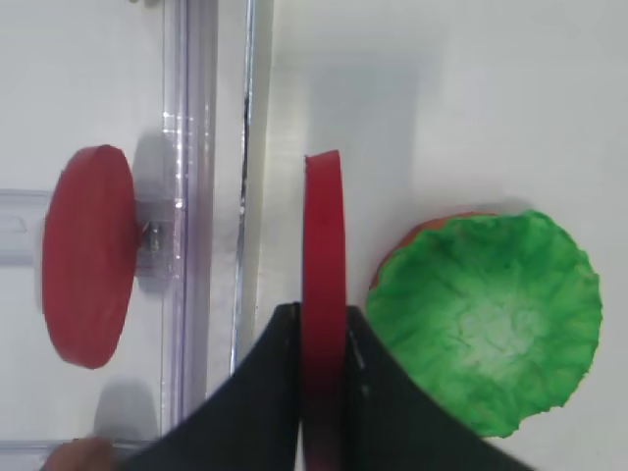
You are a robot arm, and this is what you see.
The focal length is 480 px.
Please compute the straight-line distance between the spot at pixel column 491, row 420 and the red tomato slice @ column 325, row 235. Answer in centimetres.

approx. 18.7 centimetres

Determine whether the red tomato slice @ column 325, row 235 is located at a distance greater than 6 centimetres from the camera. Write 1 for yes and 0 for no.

1

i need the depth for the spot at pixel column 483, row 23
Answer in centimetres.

approx. 21.5 centimetres

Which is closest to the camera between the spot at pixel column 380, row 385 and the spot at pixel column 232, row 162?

the spot at pixel column 380, row 385

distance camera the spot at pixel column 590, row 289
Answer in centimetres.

approx. 23.0 centimetres

